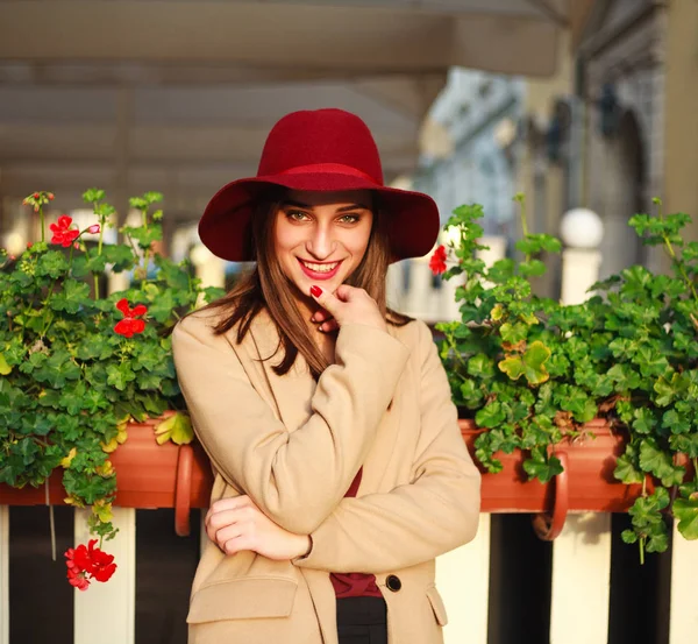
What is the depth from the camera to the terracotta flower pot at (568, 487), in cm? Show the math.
Opposite edges: (481, 483), (640, 485)
Physical size across the line of sight ≈ 30.5 cm
Size in pixels = sqrt((640 - 481)^2 + (485 - 483)^2) = 159 px
Focal length ≈ 950 px
Depth = focal length * physical size / size in pixels = 950 * 30.5 / 159 = 182.2 cm
